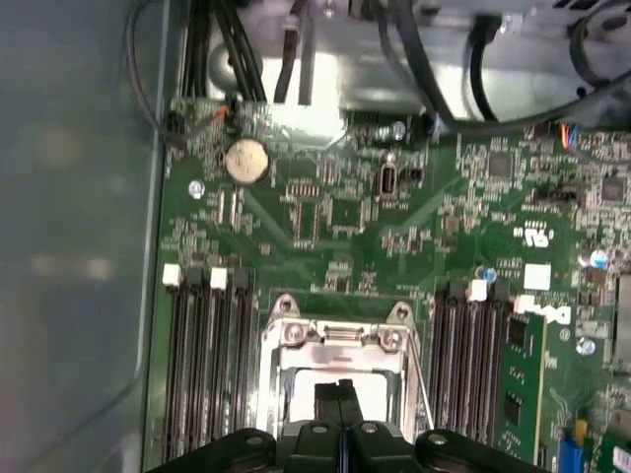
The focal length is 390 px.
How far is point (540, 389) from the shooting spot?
157mm

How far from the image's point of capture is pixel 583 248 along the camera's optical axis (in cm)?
19.2

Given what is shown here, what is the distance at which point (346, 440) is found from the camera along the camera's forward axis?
0.110 m

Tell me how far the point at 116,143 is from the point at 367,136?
0.360 ft

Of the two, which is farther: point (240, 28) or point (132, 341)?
point (240, 28)

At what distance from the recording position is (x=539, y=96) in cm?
20.5

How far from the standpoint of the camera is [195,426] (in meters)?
0.182

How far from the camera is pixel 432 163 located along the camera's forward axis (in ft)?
0.624

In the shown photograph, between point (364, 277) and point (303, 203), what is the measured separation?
4.6 centimetres

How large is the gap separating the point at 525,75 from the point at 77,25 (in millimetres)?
205

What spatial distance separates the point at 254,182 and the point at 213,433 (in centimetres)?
11.9

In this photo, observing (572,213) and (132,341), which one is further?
(572,213)

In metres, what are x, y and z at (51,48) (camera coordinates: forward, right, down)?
(0.105, -0.071, -0.052)

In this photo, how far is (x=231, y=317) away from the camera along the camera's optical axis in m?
0.183

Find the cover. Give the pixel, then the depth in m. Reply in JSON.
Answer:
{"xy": [330, 336], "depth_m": 0.181}

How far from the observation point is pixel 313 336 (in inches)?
7.14

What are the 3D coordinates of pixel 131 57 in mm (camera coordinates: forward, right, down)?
(146, -68, -69)

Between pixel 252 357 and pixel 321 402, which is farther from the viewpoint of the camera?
pixel 252 357
